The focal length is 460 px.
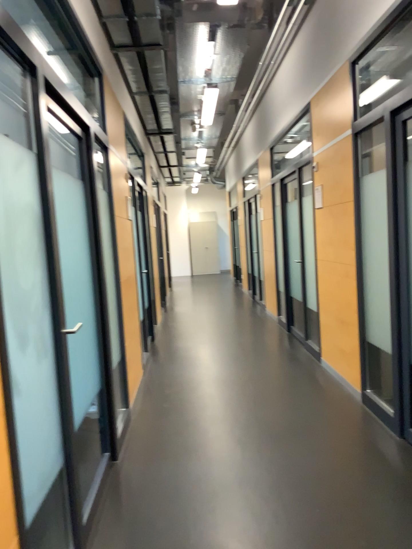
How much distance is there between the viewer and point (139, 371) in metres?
4.24

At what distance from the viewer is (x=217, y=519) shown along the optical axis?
2.20 metres

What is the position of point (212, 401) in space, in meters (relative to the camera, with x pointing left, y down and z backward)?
(-0.05, 1.06, -3.76)

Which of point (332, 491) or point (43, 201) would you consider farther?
point (332, 491)

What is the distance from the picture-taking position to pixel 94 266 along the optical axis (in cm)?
265

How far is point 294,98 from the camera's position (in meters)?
4.79

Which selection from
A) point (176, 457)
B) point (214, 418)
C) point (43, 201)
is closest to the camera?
point (43, 201)

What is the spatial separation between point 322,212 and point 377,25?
1.51m

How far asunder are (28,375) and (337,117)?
3023 mm

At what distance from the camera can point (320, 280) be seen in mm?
4184

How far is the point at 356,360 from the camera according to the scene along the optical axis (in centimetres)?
366

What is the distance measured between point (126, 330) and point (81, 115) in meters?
1.77

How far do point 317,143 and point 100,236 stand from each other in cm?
214

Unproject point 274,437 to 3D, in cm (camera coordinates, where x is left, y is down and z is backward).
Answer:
(-45, 109, -302)

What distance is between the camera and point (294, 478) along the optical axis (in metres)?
2.52

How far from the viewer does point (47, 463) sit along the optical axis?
169 centimetres

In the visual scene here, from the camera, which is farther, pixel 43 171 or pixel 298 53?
pixel 298 53

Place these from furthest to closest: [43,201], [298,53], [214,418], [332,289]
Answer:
[298,53] → [332,289] → [214,418] → [43,201]

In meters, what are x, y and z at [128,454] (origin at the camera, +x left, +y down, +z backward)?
(0.50, 1.16, -2.90)

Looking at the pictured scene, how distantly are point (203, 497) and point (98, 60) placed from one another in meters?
3.12

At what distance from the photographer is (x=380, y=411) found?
10.8 ft

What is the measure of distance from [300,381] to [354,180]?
5.97 feet

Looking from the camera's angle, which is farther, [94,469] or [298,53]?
[298,53]
